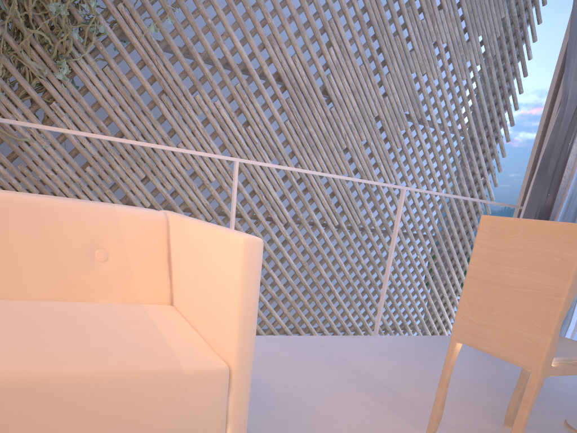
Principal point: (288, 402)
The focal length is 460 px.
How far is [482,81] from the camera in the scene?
3513 millimetres

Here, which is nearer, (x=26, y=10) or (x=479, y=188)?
(x=26, y=10)

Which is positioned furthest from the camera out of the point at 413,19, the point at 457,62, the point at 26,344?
the point at 457,62

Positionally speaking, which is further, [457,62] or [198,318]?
[457,62]

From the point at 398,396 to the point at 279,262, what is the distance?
2.27 meters

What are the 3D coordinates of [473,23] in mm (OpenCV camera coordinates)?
(1276, -2616, 3197)

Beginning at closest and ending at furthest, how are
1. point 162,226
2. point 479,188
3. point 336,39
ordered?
point 162,226 < point 336,39 < point 479,188

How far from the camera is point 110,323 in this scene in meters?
0.62

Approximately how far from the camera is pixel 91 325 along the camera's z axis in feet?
1.95

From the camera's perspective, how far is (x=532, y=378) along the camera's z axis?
70 cm

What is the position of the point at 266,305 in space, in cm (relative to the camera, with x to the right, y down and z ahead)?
(-16, -68, 324)

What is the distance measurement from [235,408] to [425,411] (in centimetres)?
60

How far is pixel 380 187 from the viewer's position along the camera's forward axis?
333cm

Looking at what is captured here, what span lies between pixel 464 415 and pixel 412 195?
2.99 meters

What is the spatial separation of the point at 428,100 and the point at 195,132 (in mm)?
1757

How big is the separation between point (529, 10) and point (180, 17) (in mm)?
2562

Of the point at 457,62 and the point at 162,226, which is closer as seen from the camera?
the point at 162,226

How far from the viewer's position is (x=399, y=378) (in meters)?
1.23

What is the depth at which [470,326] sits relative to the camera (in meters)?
0.80

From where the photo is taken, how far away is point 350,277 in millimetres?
3505

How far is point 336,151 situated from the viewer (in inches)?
120

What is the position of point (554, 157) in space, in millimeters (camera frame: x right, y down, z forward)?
(893, -824, 1554)

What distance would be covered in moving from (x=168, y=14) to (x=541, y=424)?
8.61ft
